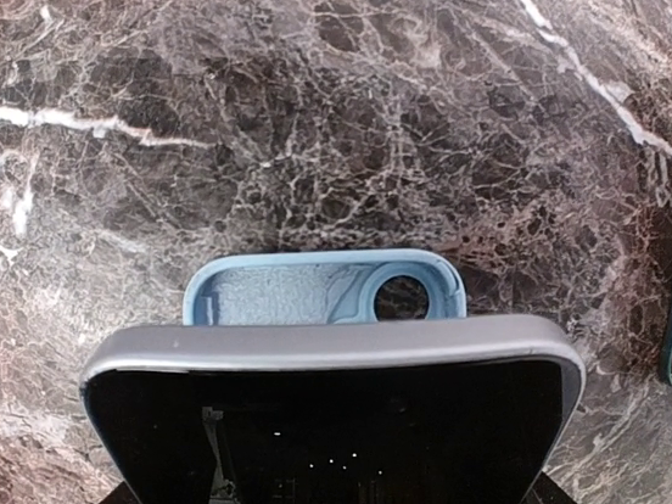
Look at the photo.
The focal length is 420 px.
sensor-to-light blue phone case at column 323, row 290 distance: 11.6 cm
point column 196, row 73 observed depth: 11.4 cm
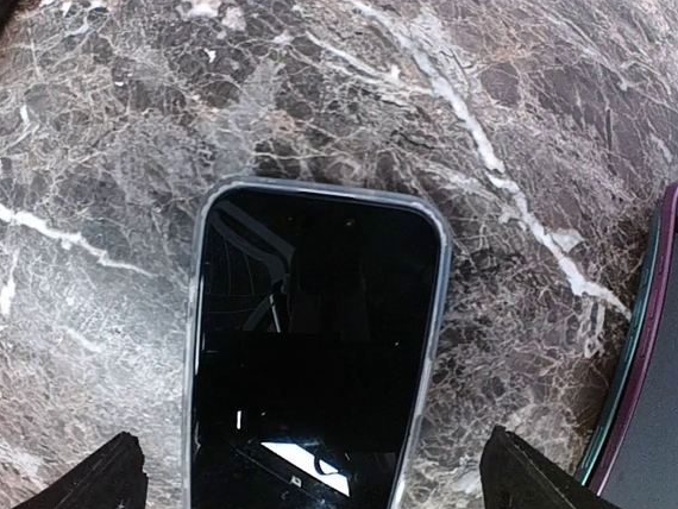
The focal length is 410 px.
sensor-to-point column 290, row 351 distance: 11.9 cm
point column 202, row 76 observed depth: 12.4 cm
